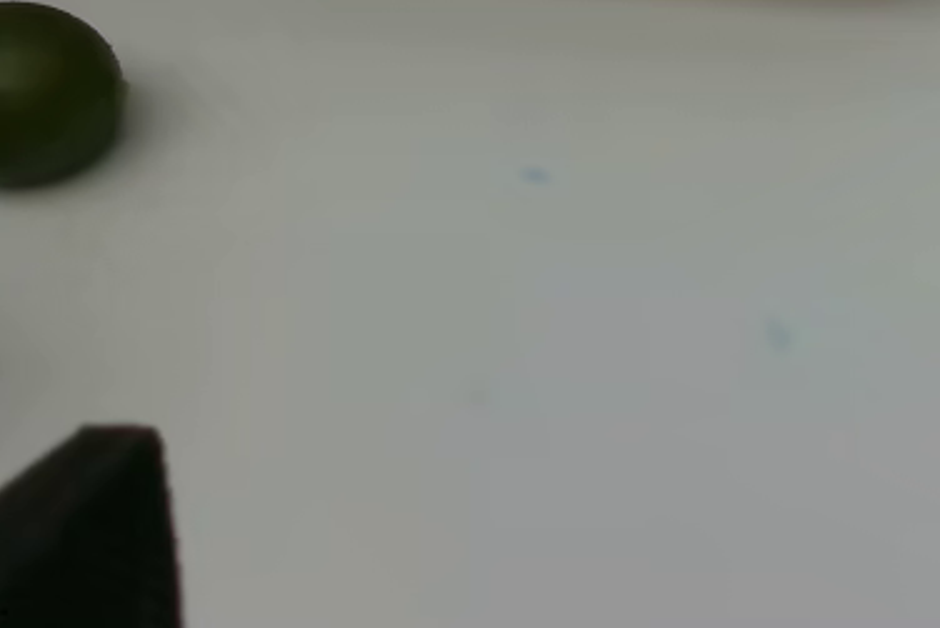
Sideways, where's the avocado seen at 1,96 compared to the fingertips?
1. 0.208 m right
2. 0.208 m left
2
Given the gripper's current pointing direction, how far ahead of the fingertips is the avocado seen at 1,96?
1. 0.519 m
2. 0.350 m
2
